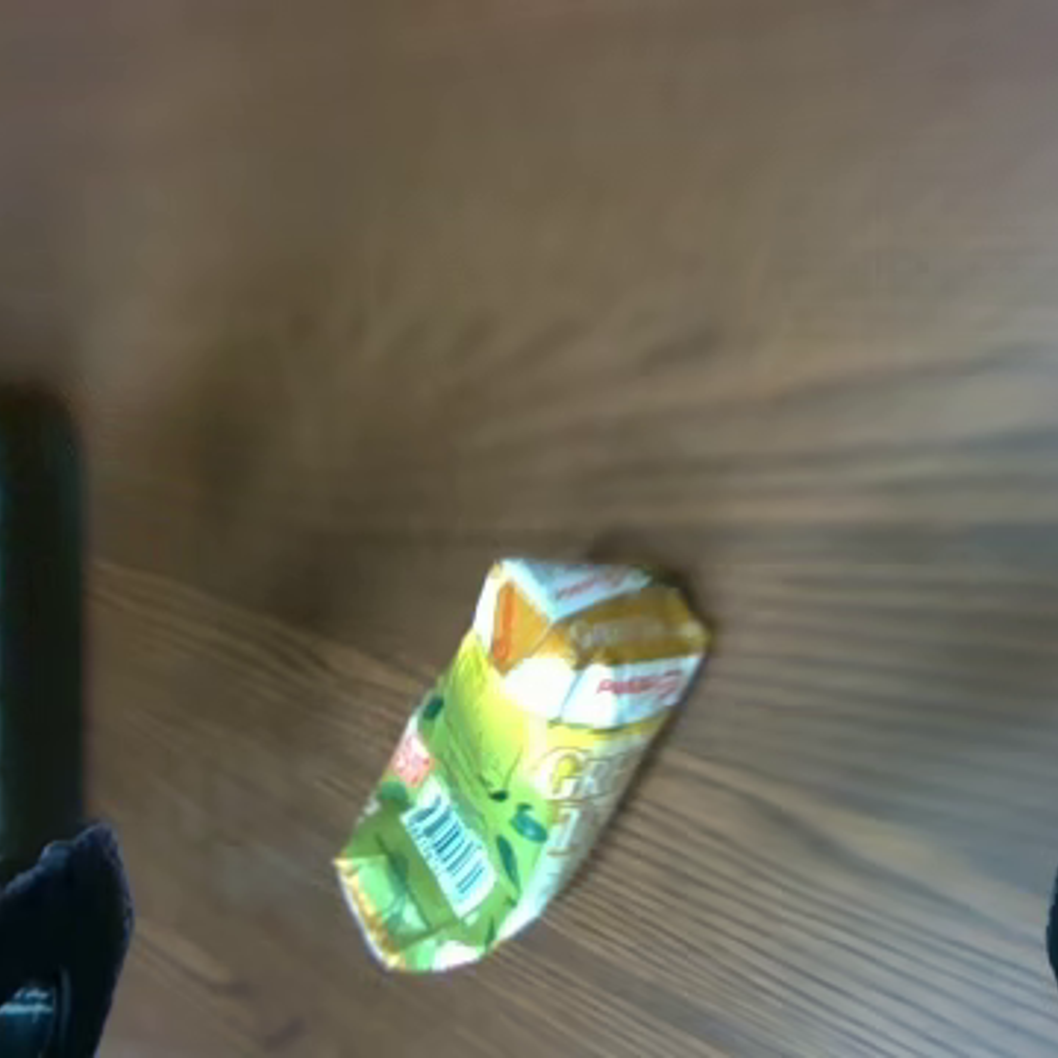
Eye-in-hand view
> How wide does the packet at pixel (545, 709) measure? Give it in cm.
approx. 6 cm
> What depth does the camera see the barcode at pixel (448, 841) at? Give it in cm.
approx. 27 cm
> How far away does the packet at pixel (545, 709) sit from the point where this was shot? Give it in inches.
approx. 9 in
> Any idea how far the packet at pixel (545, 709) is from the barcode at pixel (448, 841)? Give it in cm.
approx. 6 cm
